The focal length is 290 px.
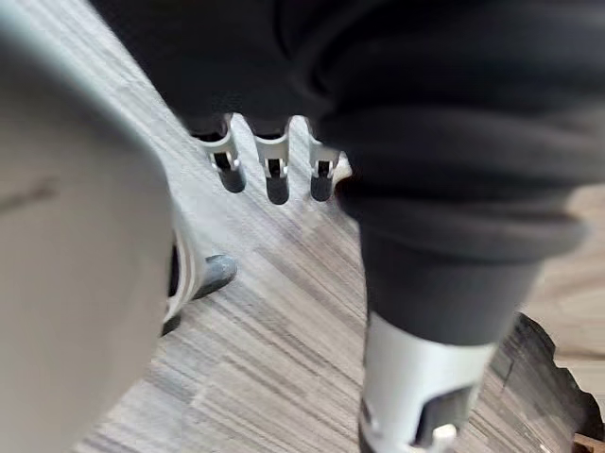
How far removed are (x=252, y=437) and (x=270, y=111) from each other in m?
0.641

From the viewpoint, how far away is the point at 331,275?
26.41 inches

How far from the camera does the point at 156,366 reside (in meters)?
0.492

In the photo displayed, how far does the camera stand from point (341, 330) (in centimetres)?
66.9

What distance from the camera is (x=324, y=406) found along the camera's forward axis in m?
0.627

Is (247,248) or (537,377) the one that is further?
(537,377)

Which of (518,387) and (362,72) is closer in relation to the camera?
(362,72)

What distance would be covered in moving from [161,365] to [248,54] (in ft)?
1.847

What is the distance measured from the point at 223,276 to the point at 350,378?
15.24 inches

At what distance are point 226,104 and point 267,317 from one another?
550 mm

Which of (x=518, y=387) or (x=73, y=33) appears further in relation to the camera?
(x=518, y=387)

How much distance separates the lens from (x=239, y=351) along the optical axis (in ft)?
1.829

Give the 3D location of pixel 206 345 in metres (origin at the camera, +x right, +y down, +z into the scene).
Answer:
(-0.193, 0.205, 0.533)

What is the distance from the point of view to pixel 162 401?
49.0cm

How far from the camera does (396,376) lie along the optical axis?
2.57 inches

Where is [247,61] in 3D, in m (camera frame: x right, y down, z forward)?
(-0.014, -0.039, 0.065)

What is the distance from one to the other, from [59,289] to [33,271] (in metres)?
0.017

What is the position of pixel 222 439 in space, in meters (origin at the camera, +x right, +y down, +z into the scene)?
(-0.161, 0.375, 0.527)

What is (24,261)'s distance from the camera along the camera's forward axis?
0.114 metres

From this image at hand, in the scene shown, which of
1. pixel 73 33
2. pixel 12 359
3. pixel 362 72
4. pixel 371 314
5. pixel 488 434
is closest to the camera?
pixel 362 72

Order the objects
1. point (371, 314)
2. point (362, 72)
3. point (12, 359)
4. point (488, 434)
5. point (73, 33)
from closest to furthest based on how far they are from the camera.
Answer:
point (362, 72) → point (371, 314) → point (12, 359) → point (73, 33) → point (488, 434)

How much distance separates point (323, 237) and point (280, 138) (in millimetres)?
530

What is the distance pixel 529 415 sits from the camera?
3.161ft
